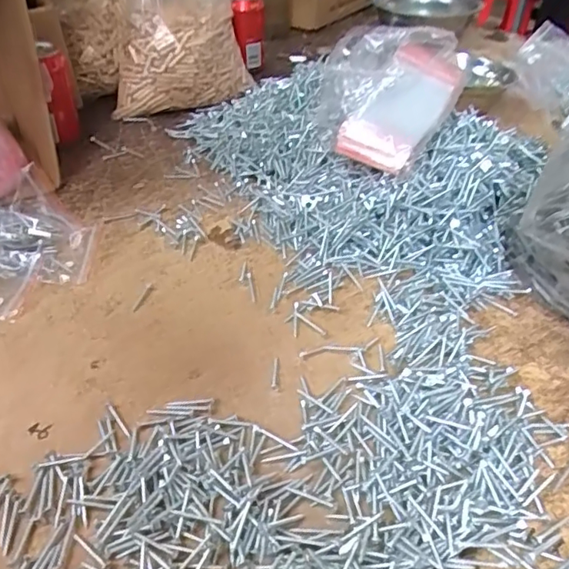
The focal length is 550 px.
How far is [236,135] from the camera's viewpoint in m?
0.69

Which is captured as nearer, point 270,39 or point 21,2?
point 21,2

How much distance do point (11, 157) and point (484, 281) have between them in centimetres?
49.4

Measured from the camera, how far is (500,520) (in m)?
0.34

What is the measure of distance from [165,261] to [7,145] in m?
0.22

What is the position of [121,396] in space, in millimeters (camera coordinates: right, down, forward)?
(-119, 81, 402)

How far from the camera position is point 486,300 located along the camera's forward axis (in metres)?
0.49

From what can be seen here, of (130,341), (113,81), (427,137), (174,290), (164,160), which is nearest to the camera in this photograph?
(130,341)

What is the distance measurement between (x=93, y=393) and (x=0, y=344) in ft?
0.33

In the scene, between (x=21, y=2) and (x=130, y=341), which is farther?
(x=21, y=2)

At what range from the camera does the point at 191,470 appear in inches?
13.90

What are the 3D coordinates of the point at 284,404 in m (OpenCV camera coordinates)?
(0.000, 0.087, 0.400)

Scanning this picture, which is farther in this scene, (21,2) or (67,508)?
(21,2)

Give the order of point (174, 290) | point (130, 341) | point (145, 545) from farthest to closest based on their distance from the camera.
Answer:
point (174, 290), point (130, 341), point (145, 545)

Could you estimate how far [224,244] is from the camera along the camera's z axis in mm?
553

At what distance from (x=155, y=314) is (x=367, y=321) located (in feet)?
0.59

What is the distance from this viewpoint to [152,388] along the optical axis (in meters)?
0.41

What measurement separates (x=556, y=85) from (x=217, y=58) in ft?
1.67

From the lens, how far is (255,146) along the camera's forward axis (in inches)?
25.62

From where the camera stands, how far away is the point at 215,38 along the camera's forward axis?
2.582ft

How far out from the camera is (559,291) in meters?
0.48

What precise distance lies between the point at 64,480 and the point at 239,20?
29.69 inches

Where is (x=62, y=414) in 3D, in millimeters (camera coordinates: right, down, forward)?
(-156, 92, 389)
